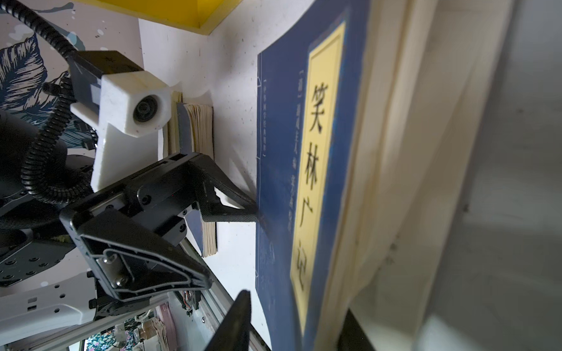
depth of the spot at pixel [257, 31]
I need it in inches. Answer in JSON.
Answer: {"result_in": 6.3}
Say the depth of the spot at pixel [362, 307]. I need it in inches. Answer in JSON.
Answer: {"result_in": 4.7}
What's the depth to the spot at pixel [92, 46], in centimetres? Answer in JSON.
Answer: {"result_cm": 57.8}
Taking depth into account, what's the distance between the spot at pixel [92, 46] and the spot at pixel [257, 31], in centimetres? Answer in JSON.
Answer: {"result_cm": 66.5}
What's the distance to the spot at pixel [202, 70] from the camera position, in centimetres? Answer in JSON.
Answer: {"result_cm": 25.8}
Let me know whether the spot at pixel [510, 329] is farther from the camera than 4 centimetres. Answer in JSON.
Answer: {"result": true}
